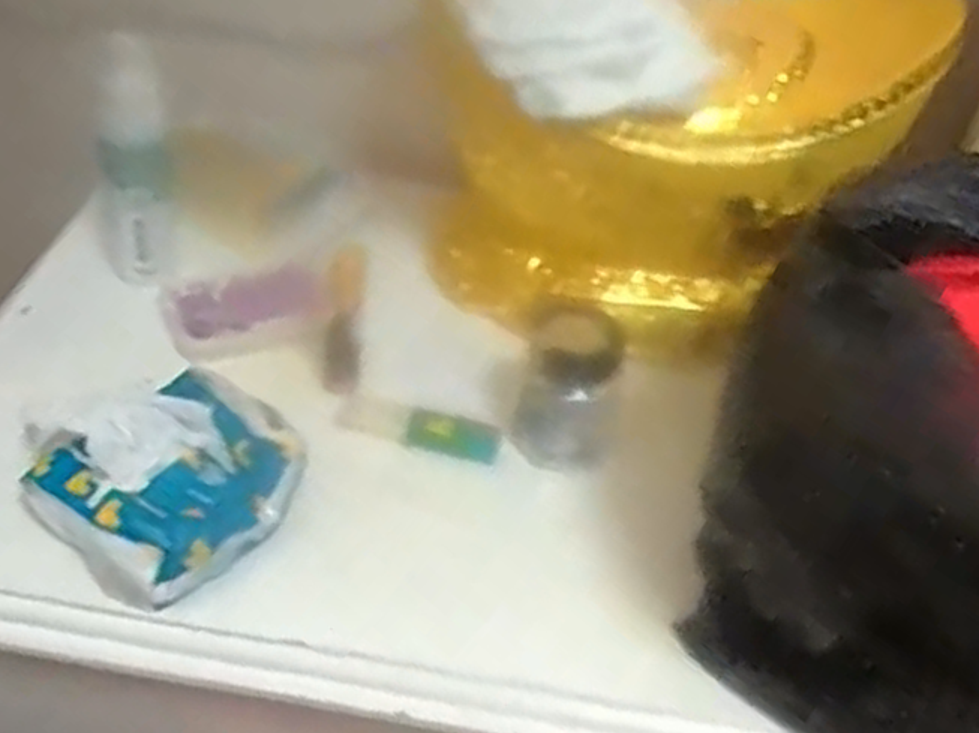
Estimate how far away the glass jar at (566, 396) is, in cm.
55.2
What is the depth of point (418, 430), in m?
0.56
